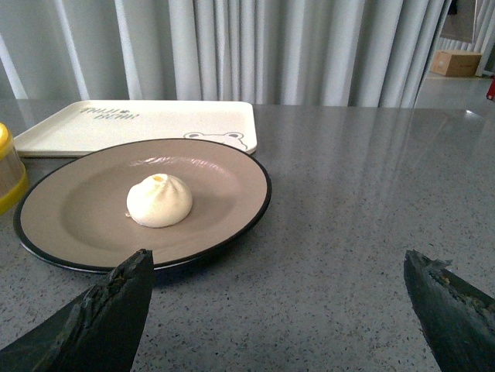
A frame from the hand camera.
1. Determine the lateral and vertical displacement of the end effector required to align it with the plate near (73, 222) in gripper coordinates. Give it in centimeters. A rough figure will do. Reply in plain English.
To center the plate near (73, 222) on the tool axis, the gripper moves 16 centimeters left and 9 centimeters down.
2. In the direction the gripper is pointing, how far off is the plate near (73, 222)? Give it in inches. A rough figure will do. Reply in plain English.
The axial distance from the jaws to the plate near (73, 222) is 6 inches.
